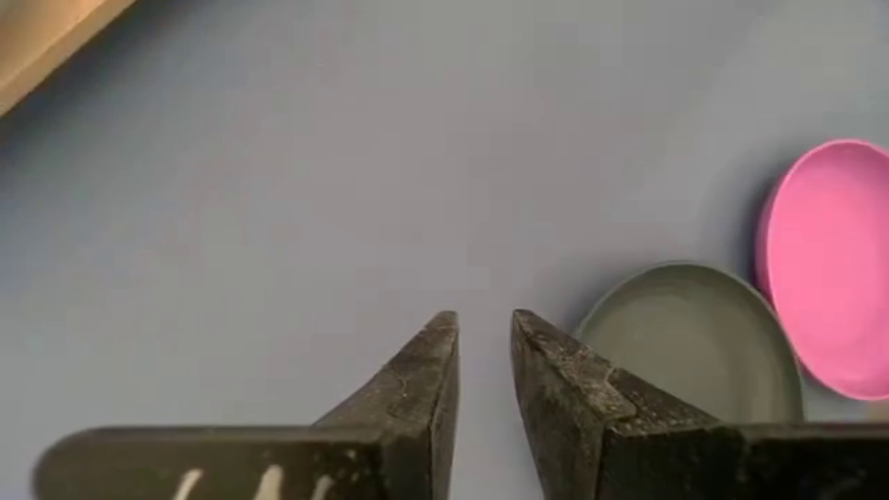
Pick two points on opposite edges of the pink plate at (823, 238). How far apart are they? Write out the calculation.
True size ≈ 17.9 cm
Opposite edges: (823, 145), (823, 382)
Size in pixels = 382 − 145 = 237 px
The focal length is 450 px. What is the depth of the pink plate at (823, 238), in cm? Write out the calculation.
Depth = focal length × true size / size in pixels = 450 × 17.9 / 237 = 34.0 cm
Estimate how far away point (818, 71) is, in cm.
39.0
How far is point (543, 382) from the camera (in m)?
0.080
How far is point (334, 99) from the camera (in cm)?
25.1
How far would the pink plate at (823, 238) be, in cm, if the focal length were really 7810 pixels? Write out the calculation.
Depth = focal length × true size / size in pixels = 7810 × 17.9 / 237 = 589.9 cm
